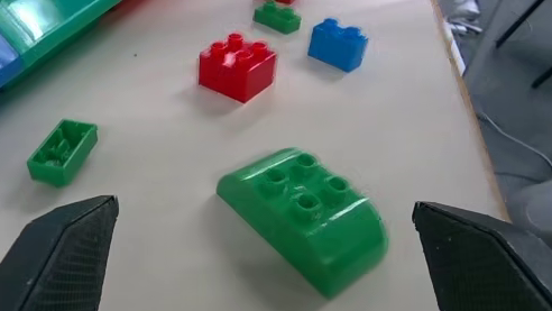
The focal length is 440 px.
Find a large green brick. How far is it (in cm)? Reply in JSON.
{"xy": [305, 216], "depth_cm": 14.9}
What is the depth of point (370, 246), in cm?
15.3
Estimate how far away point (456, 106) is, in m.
0.250
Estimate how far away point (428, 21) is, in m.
0.340
